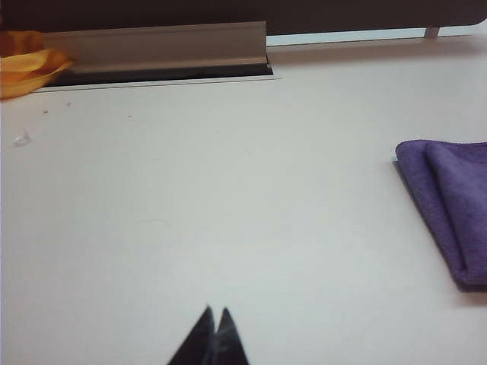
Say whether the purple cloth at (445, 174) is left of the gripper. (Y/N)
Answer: N.
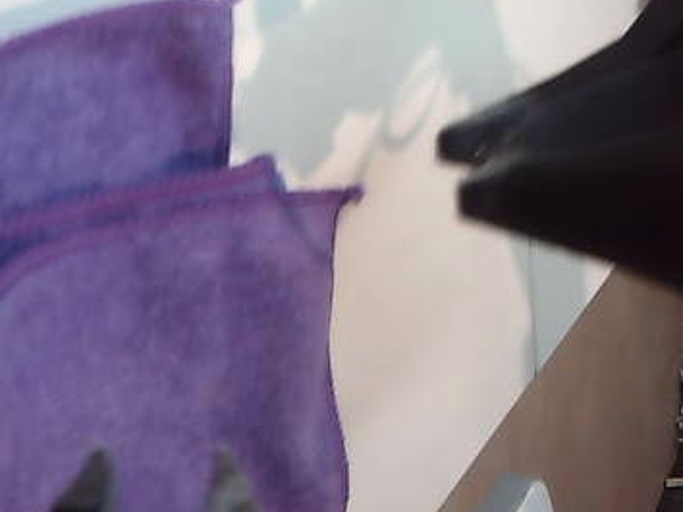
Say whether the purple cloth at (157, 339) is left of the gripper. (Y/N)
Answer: Y.
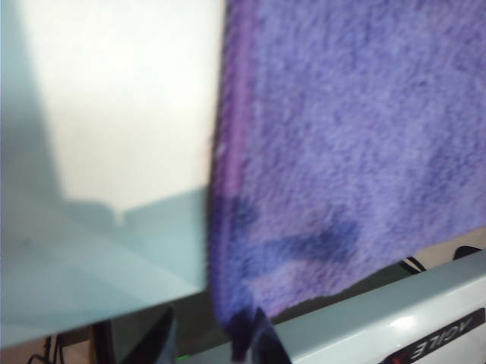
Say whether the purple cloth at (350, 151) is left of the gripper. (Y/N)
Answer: N.
